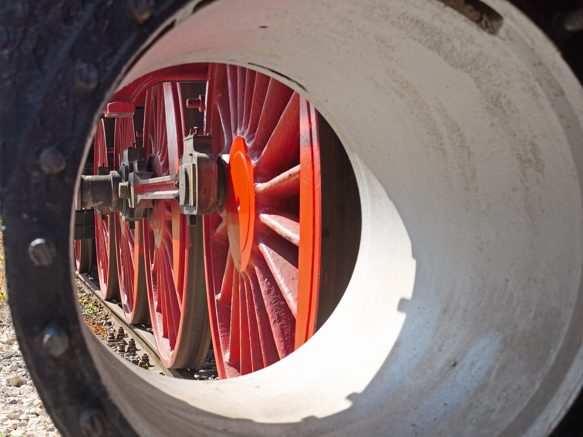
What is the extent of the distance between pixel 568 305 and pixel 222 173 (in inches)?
80.4

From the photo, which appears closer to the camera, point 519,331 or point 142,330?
point 519,331

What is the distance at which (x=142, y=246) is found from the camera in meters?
4.77

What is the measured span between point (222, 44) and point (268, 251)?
1.21 metres

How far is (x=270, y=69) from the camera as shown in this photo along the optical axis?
1.47m

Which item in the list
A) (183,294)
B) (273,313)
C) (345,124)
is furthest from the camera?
(183,294)

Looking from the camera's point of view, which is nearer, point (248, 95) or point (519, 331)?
point (519, 331)

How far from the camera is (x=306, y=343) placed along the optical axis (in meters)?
1.58

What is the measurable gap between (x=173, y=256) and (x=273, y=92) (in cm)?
185

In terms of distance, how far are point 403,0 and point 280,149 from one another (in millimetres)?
1404

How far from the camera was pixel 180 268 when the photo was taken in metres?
3.64

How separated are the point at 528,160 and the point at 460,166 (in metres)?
0.17

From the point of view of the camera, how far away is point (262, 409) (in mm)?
1196

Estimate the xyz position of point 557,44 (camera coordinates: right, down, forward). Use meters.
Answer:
(0.40, -0.26, 0.83)

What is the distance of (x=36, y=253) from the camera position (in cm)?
65

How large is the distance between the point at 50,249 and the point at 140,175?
12.0ft

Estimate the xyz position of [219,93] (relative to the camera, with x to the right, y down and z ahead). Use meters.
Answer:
(-0.40, -0.69, 3.04)

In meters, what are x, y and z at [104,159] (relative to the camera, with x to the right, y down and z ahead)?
(-2.21, -0.70, 6.49)

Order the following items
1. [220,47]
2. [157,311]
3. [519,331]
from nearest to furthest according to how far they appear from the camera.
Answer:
[519,331] → [220,47] → [157,311]

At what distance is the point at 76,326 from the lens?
2.24ft

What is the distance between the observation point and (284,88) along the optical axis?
2.31 metres

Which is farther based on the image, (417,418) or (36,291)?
(417,418)

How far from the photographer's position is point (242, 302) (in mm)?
2666
